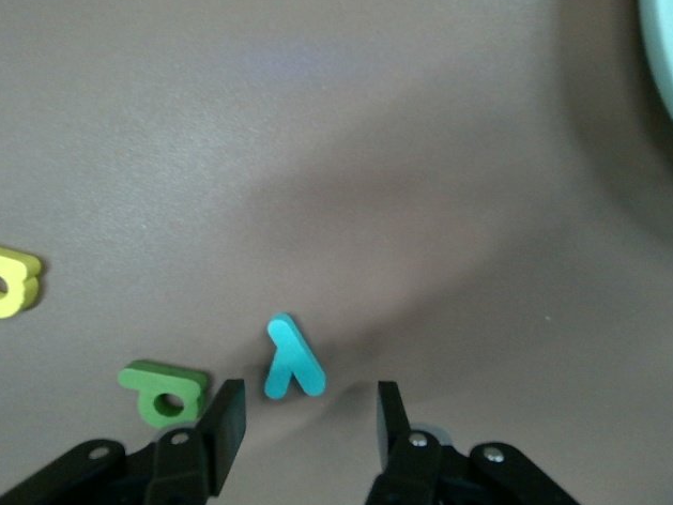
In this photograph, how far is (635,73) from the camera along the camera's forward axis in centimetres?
14.6

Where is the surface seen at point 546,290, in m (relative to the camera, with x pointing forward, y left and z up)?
(0.163, -0.083, -0.015)

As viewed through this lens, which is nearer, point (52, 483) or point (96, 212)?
point (52, 483)

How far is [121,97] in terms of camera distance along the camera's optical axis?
0.487 ft

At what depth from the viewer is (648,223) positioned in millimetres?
157

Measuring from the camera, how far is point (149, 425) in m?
0.172

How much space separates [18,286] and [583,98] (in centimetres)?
21.9

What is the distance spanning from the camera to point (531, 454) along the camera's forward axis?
0.176m

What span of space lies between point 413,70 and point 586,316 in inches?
4.66

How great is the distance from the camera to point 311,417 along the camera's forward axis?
17.2cm

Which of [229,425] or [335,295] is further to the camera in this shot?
[335,295]

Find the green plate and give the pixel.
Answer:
[667,59]

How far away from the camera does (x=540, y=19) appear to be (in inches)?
5.66

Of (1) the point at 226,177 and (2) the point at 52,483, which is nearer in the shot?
(2) the point at 52,483

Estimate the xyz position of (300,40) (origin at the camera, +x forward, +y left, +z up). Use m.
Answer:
(0.146, 0.013, 0.075)

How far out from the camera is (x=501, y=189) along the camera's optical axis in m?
0.155

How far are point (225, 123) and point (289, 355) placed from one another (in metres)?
0.090

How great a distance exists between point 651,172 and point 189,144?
6.78 inches
